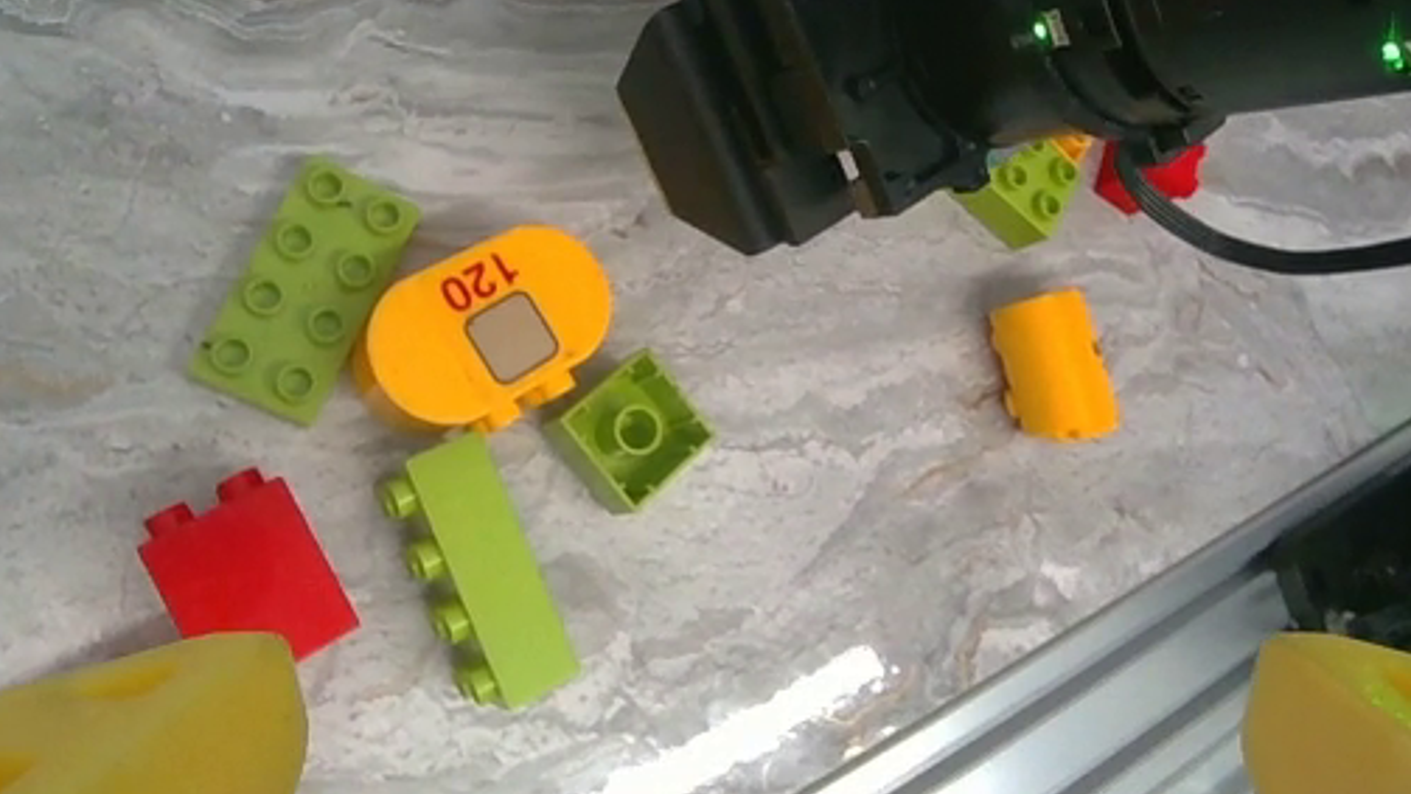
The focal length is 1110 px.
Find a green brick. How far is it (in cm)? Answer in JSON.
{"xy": [290, 321], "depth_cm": 27.2}
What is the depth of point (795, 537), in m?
0.329
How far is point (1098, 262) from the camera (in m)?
0.409
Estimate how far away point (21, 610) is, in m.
0.242
